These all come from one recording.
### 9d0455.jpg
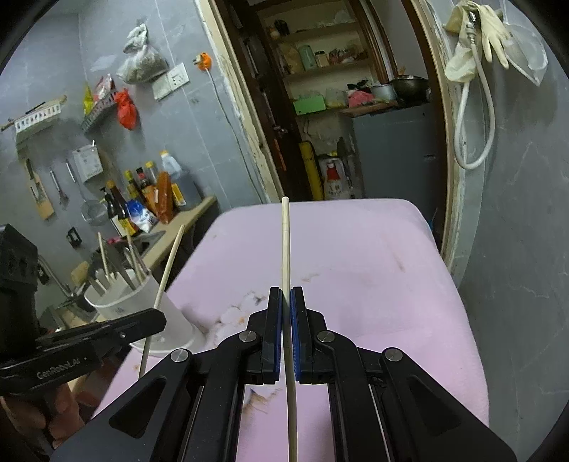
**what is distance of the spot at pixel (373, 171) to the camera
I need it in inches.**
39.4 inches.

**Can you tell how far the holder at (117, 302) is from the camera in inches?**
7.7 inches.

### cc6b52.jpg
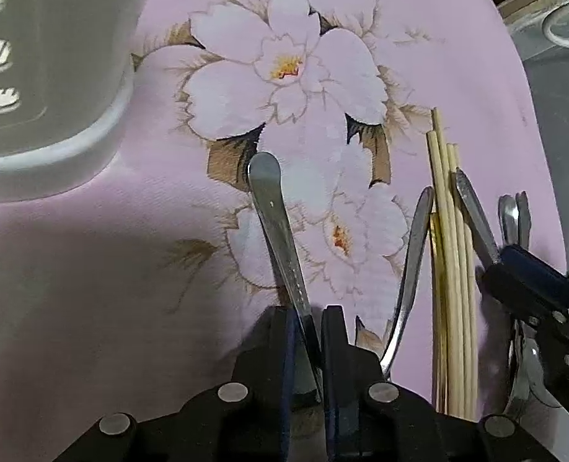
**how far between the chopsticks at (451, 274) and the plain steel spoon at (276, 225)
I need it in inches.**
4.0 inches.

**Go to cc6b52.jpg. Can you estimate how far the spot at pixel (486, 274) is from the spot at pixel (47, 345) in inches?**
7.9 inches.

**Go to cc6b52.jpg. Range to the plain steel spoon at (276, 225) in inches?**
5.1 inches.

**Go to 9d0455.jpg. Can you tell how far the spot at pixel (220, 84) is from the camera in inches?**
23.0 inches.

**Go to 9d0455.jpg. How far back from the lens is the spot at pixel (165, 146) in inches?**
29.3 inches.

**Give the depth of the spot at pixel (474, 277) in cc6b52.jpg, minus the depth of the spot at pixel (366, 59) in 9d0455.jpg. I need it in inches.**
-43.1 inches.

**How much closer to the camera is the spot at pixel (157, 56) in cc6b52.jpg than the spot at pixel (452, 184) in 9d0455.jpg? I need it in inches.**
19.8 inches.

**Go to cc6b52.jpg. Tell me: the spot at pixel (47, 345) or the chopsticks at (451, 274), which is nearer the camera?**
The spot at pixel (47, 345).

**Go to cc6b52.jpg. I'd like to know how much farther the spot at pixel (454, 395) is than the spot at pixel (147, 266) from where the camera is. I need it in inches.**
2.3 inches.

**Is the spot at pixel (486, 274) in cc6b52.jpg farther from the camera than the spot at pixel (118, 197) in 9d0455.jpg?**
No.

